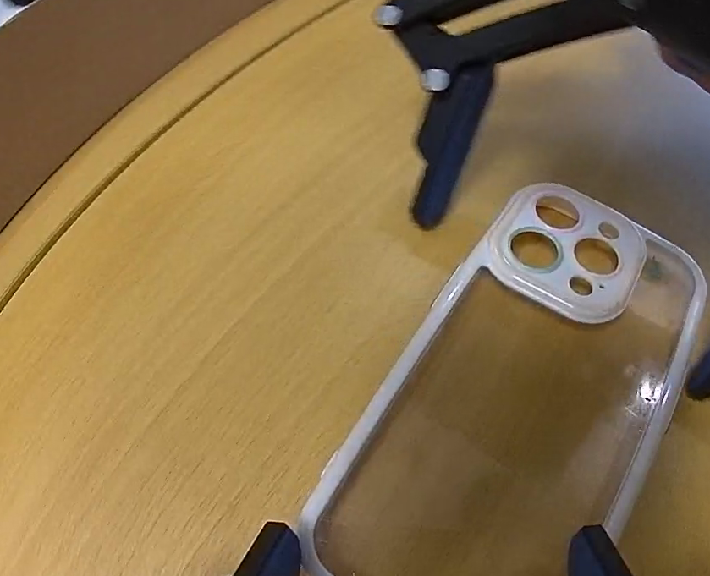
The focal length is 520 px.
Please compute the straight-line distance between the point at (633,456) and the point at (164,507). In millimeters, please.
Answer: 133 mm
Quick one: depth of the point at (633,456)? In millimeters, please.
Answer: 125 mm
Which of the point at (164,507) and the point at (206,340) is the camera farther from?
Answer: The point at (206,340)
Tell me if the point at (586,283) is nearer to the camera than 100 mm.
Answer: Nope
